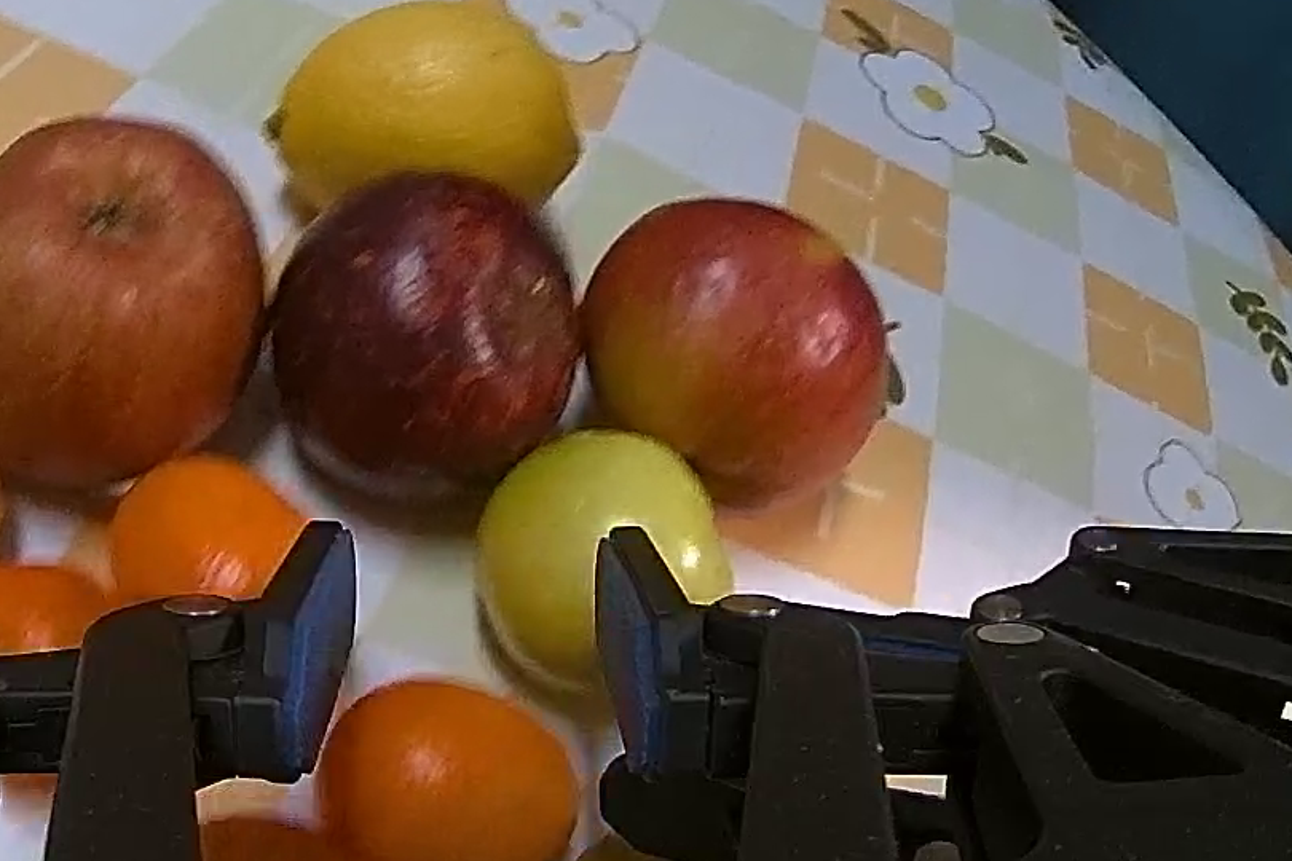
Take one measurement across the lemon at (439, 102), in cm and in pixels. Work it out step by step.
Physical size ≈ 6.2 cm
Edge pixels: (279, 105), (571, 101)
Size in pixels = √((571 - 279)² + (105 - 101)²) = 292 px
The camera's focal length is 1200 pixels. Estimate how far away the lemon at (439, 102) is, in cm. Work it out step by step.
Distance = focal length · physical size / size in pixels = 1200 · 6.2 / 292 = 25.5 cm
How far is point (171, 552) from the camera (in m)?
0.178
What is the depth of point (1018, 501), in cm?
28.0
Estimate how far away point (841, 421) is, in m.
0.217
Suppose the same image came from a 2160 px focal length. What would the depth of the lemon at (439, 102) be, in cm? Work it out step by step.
Distance = focal length · physical size / size in pixels = 2160 · 6.2 / 292 = 45.9 cm
